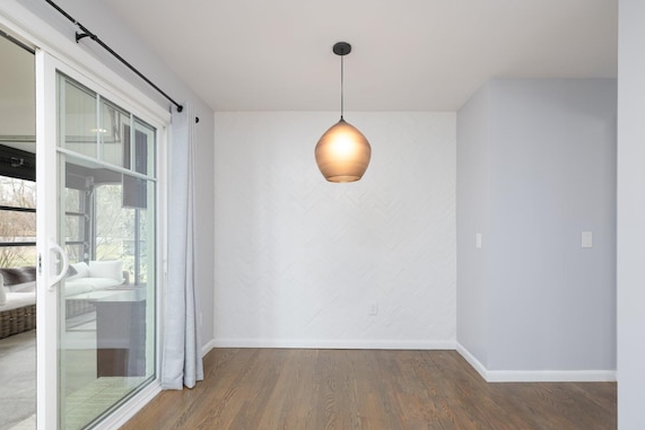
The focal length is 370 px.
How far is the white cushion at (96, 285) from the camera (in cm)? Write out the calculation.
Edges: (63, 293), (121, 282)
Actual size ≈ 34.2 cm
Size in pixels = sqrt((121 - 63)^2 + (293 - 282)^2) = 59 px
Depth = focal length * actual size / size in pixels = 370 * 34.2 / 59 = 214.5 cm
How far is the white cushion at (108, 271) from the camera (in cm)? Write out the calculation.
Edges: (89, 271), (122, 271)
Actual size ≈ 21.3 cm
Size in pixels = 122 - 89 = 33 px
Depth = focal length * actual size / size in pixels = 370 * 21.3 / 33 = 238.8 cm
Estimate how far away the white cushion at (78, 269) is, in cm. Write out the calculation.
Edges: (66, 276), (87, 276)
Actual size ≈ 11.8 cm
Size in pixels = 87 - 66 = 21 px
Depth = focal length * actual size / size in pixels = 370 * 11.8 / 21 = 207.9 cm
